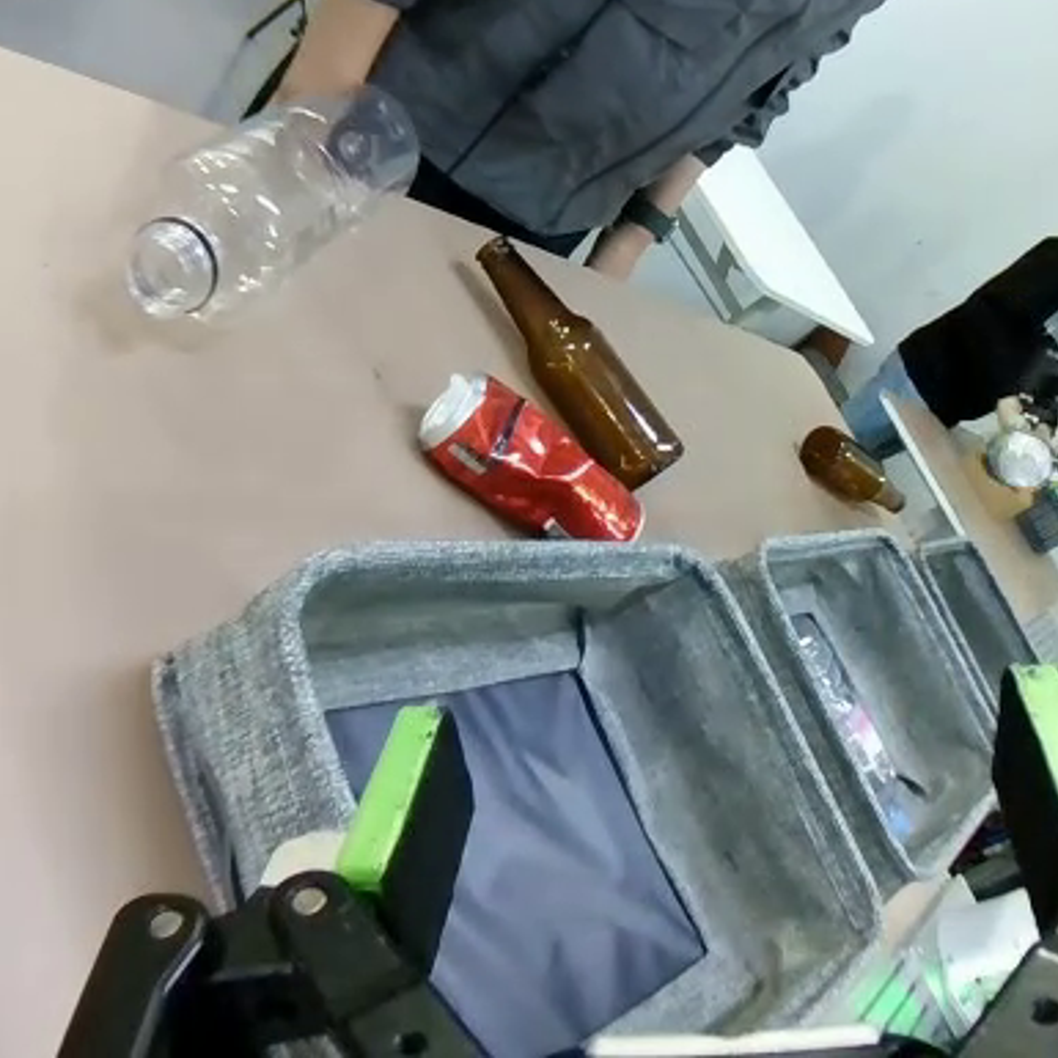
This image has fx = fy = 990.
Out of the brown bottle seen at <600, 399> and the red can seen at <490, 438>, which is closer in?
red can
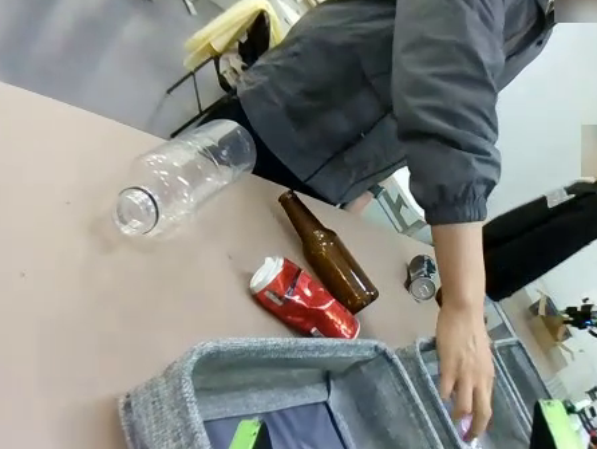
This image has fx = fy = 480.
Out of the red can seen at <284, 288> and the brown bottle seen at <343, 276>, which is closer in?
red can
